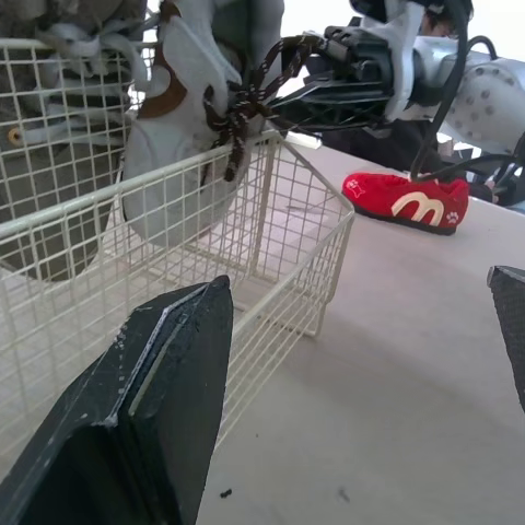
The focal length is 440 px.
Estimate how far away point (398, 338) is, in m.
0.34
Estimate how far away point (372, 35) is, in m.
0.26
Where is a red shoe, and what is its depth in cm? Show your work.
Position in the image: (430, 207)
Endpoints: (403, 225), (406, 179)
Apparent size = √((406 - 403)² + (225 - 179)²) = 46 px
Actual size ≈ 5.7 cm
Depth = focal length × actual size / apparent size = 440 × 5.7 / 46 = 54.5 cm
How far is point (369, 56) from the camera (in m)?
0.26
